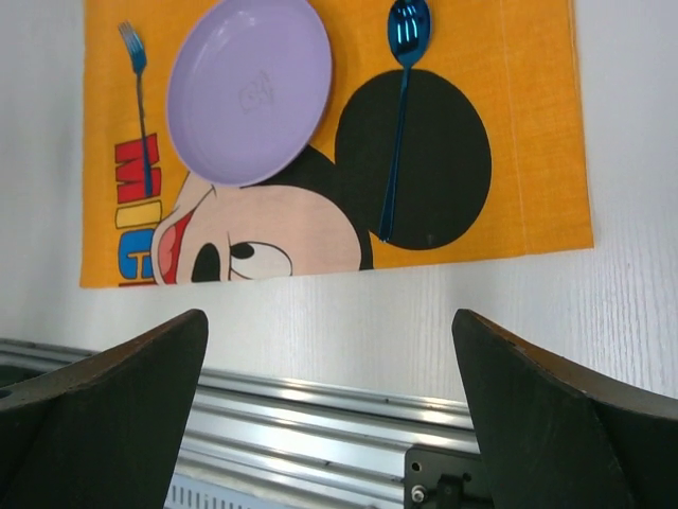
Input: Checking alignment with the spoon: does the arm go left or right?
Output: right
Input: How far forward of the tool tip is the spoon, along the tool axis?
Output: 29.8 cm
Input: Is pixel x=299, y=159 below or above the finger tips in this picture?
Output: above
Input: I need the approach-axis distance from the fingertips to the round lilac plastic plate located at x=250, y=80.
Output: 34.1 cm
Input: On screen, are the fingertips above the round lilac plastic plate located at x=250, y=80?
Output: no
